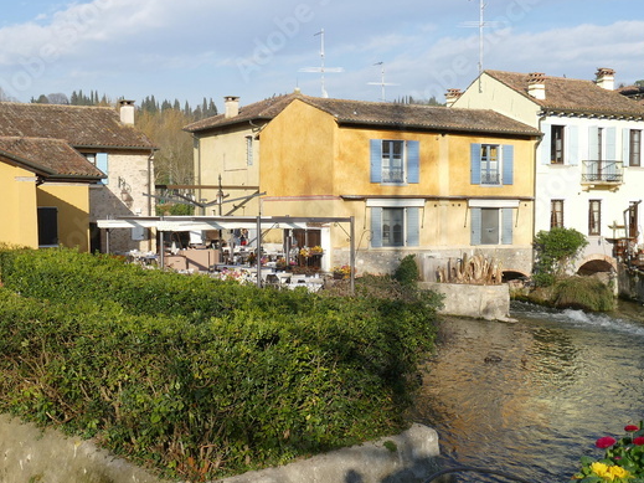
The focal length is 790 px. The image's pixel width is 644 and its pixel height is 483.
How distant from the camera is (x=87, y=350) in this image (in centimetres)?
811

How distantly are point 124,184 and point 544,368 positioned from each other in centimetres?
2212

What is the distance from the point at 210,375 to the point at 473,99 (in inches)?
1290

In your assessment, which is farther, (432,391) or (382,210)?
(382,210)

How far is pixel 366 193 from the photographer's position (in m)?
30.0

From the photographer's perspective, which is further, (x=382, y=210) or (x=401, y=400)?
(x=382, y=210)

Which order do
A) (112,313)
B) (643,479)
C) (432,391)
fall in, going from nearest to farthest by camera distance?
(643,479)
(112,313)
(432,391)

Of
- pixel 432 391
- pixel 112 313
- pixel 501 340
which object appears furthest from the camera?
pixel 501 340

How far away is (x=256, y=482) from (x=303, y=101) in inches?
1004

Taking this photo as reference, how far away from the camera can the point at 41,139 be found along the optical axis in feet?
95.4

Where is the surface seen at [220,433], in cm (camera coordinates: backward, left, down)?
(-723, 92, 176)

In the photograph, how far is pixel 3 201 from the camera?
2225cm

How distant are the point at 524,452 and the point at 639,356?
9467 mm

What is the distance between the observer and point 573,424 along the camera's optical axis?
13.8 metres

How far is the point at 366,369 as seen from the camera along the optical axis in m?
8.12

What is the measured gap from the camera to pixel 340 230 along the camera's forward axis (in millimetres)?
29685

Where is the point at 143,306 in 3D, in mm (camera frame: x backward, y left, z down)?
(-12366, 2739, 1001)

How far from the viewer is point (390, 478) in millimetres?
7841

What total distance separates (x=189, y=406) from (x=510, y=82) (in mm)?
31004

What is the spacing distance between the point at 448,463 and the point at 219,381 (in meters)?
5.23

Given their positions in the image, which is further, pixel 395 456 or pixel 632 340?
pixel 632 340

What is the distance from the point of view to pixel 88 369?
8.07 m

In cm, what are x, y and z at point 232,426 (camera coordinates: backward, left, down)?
(-722, 81, 169)
